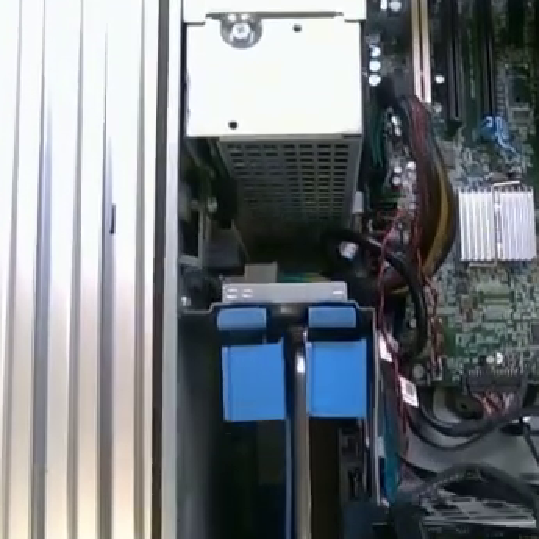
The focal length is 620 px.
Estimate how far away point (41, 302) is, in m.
0.38
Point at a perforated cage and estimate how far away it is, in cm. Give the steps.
Pixel: (294, 183)
Edge pixels: (238, 188), (353, 184)
Apparent size = √((353 − 238)² + (188 − 184)²) = 115 px
Actual size ≈ 5.0 cm
Distance from the camera = focal length × actual size ÷ apparent size = 620 × 5.0 ÷ 115 = 27.0 cm
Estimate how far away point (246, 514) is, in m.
0.34
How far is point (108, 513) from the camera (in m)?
0.36
